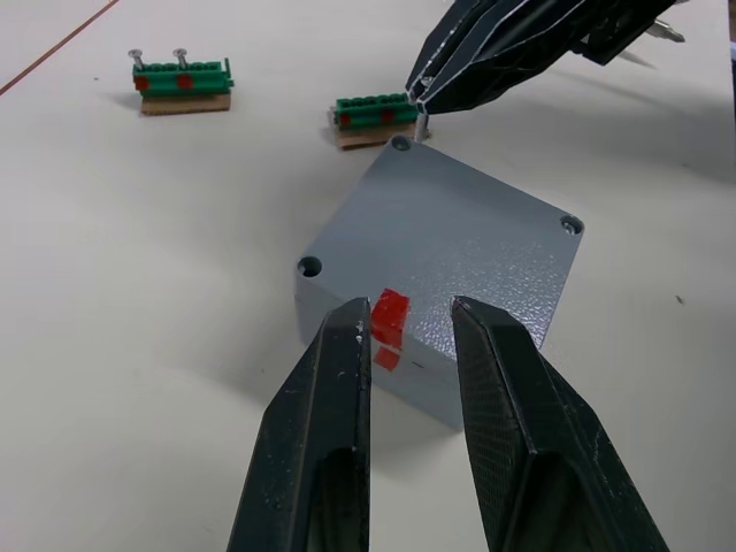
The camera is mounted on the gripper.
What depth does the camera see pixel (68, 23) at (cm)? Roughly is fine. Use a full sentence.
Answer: In camera coordinates, pixel (68, 23) has a depth of 28 centimeters.
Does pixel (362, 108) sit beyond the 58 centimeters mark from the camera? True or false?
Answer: false
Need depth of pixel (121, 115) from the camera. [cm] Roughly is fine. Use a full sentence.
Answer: From the lens, pixel (121, 115) is about 25 centimeters away.
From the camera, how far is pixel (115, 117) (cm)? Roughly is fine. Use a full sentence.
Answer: Along the camera's viewing axis, pixel (115, 117) is 25 centimeters out.
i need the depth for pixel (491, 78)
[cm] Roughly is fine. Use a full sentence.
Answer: The camera sees pixel (491, 78) at a depth of 14 centimeters.
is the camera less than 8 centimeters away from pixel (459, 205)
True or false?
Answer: false
